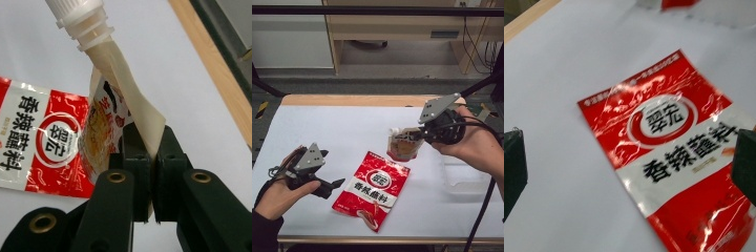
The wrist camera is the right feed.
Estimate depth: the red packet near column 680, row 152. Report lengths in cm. Around 24.7 cm
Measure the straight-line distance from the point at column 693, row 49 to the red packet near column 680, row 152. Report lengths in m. Around 0.176 m
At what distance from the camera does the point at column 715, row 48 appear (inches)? Around 13.6 in
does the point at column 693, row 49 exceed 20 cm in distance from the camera Yes
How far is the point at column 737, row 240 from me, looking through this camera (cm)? Around 19.1 cm
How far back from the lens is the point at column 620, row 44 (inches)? Around 14.4 in
